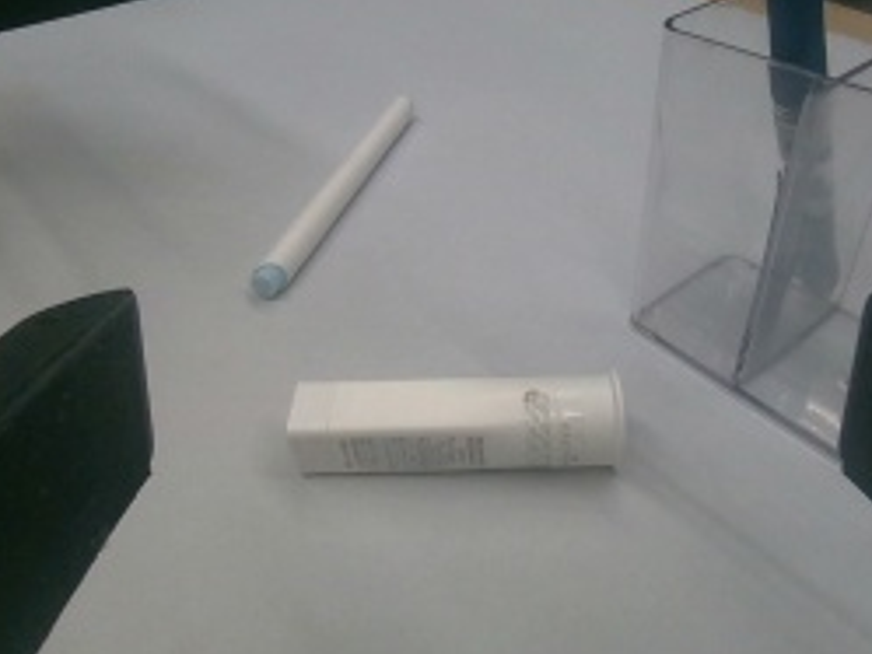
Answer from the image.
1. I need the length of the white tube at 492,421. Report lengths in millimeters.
About 86mm.
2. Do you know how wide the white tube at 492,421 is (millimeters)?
About 23mm.
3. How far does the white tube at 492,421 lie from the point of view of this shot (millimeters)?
About 196mm.
